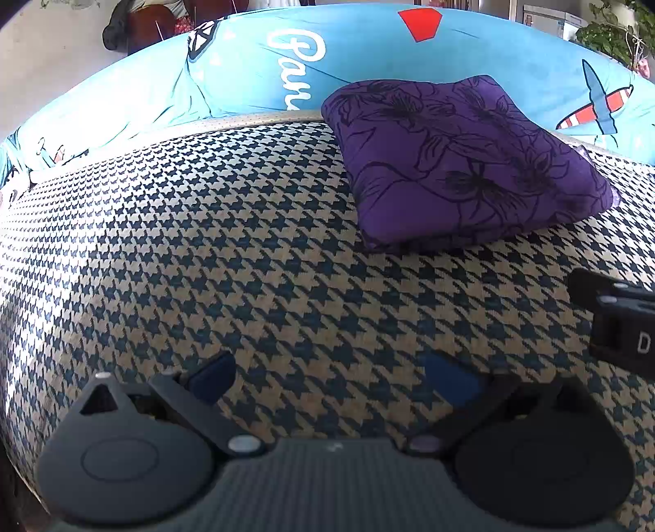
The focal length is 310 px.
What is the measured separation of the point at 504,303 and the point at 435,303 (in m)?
0.053

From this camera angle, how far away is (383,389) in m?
0.165

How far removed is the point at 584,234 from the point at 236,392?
1.062 ft

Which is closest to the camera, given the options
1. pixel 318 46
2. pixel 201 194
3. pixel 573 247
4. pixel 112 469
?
pixel 112 469

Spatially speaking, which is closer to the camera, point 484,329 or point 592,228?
point 484,329

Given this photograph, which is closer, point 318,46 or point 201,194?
point 201,194

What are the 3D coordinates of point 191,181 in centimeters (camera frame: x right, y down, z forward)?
(-16.5, -11.6, 31.2)

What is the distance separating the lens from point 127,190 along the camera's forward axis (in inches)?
12.89

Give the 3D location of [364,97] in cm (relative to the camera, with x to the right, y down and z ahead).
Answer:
(3.1, -18.7, 26.9)

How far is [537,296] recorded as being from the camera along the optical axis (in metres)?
0.190

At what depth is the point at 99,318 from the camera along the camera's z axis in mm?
210

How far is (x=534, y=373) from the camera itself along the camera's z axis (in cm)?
15.7

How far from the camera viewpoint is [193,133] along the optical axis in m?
0.398

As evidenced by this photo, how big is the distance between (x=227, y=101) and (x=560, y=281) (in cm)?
47.9

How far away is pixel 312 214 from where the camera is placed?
25.8cm

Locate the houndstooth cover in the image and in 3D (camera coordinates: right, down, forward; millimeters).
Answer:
(246,254), at (-71, -22, 240)

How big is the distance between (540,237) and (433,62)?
0.281 metres

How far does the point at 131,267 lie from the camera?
0.243 m
